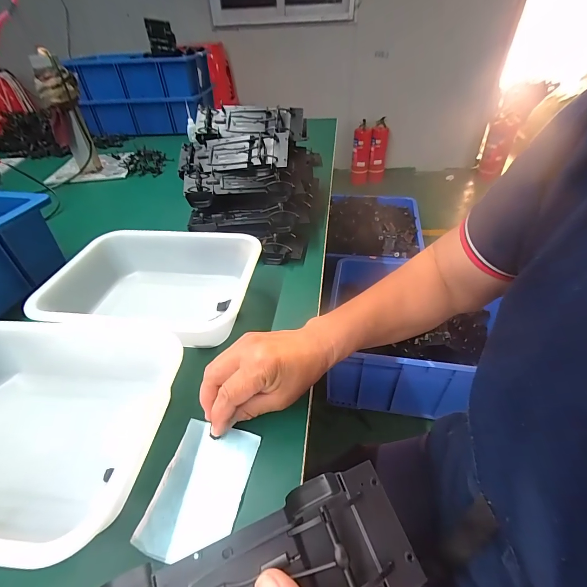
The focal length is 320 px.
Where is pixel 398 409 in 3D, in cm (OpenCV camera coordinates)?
(35.1, 38.6, 106.4)

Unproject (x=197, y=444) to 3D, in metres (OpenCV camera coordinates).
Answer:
(-0.088, 0.138, 0.291)

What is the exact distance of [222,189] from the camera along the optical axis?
0.514 metres

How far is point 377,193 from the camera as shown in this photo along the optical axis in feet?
9.054

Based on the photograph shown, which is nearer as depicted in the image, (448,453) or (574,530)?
(574,530)

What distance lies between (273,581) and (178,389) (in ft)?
0.652

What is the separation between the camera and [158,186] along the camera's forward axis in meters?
0.851

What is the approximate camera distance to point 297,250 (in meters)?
0.508

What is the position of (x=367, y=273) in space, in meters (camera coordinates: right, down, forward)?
(0.287, -0.077, 1.237)

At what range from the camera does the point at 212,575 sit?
18.9cm

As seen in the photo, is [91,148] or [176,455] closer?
[176,455]

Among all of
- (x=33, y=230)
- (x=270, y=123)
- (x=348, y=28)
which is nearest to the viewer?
(x=33, y=230)

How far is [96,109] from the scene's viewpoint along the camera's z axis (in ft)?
3.501

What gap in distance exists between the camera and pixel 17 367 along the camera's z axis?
0.358 m

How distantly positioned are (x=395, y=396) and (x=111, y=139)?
1.252 m

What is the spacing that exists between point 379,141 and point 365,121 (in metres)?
0.200

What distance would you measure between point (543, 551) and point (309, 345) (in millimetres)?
212

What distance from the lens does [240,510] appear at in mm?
252

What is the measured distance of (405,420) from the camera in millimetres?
1065

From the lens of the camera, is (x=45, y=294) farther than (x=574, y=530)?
Yes

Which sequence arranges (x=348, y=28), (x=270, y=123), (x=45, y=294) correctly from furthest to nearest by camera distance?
(x=348, y=28) > (x=270, y=123) > (x=45, y=294)

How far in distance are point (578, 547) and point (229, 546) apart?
208mm

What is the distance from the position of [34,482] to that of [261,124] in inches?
23.15
